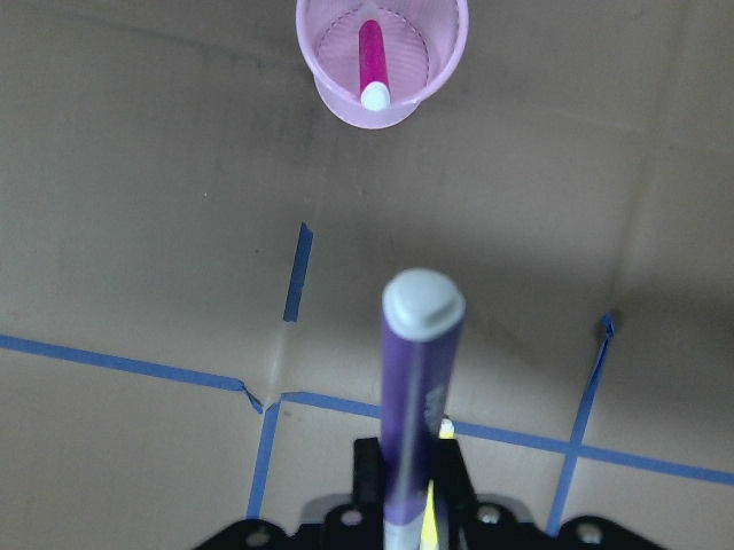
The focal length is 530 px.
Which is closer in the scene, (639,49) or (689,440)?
(639,49)

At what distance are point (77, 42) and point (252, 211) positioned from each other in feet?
0.54

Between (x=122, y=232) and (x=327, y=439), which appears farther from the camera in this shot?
(x=327, y=439)

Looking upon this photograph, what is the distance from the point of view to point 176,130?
373 millimetres

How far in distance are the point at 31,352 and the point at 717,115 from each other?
1.755 feet

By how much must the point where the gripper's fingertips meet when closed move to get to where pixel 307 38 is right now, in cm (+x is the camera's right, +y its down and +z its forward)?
(-4.6, -18.7, 12.7)

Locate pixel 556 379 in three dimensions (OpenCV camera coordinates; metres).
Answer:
(0.143, 0.082, 0.411)

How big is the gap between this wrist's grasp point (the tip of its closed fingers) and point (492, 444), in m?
0.28

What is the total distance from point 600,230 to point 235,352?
11.31 inches

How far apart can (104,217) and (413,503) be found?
32.1 centimetres

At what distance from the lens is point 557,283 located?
400 mm

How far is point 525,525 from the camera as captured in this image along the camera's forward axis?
0.11 metres

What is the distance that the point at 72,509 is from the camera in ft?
1.34

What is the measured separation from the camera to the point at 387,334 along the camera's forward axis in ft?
0.34

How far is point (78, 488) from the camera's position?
15.97 inches

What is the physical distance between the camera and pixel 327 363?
40.1cm

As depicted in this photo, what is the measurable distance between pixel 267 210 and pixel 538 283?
0.21 metres

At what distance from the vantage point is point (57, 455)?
0.40m

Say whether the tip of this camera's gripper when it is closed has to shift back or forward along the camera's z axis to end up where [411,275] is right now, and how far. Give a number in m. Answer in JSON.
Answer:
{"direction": "back", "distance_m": 0.057}

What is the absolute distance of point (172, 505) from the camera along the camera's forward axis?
16.18 inches

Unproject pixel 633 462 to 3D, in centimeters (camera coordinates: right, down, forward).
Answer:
(20.9, 15.0, 42.3)

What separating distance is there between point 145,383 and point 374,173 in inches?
9.10

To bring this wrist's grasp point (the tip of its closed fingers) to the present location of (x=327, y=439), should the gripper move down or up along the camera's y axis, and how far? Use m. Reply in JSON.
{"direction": "down", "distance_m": 0.069}

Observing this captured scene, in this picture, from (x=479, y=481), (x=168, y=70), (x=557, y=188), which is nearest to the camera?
(x=168, y=70)

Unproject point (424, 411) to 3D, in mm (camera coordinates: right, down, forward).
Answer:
(12, 31, 121)

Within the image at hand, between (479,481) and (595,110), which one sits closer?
(595,110)

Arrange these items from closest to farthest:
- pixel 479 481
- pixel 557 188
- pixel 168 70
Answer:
pixel 168 70 → pixel 557 188 → pixel 479 481
